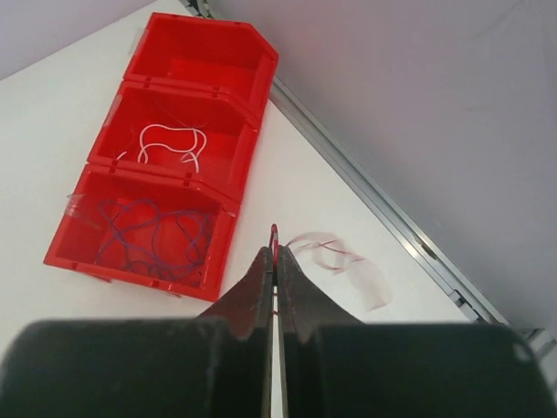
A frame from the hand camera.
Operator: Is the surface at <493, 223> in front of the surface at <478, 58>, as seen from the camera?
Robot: no
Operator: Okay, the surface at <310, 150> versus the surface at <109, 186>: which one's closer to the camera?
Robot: The surface at <109, 186>.
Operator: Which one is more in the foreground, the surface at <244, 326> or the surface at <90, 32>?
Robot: the surface at <244, 326>
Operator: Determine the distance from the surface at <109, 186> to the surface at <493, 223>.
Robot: Best guess: 432 mm.
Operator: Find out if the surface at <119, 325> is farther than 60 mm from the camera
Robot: no
